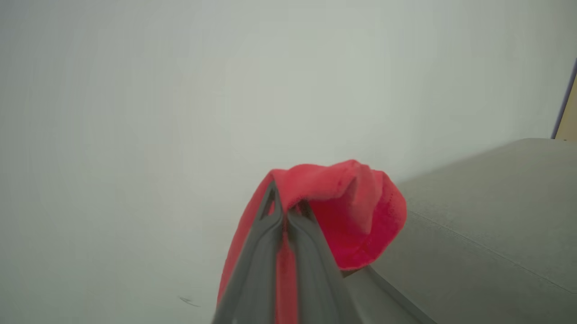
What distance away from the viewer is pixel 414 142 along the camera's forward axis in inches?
27.01

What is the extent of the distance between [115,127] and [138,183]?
0.336ft

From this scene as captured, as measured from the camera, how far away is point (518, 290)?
326mm

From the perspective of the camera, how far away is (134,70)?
0.337 m

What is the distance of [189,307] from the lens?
1.658 ft

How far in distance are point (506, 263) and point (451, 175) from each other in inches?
10.83

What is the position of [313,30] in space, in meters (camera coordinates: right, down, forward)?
(0.051, -0.254, 0.440)

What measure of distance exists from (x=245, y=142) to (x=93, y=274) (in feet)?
1.209

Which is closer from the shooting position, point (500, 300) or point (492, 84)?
point (500, 300)

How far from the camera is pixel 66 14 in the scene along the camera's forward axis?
0.283 m

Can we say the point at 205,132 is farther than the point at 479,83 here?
No

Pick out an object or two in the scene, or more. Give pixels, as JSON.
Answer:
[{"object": "jersey", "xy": [356, 212]}]

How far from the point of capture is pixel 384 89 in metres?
0.566

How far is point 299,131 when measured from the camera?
0.498 meters

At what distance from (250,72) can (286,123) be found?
0.128 m

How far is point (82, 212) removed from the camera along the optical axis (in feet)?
1.179

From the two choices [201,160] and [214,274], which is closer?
[201,160]

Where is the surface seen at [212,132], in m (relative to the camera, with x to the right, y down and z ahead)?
(-0.140, -0.047, 0.417)
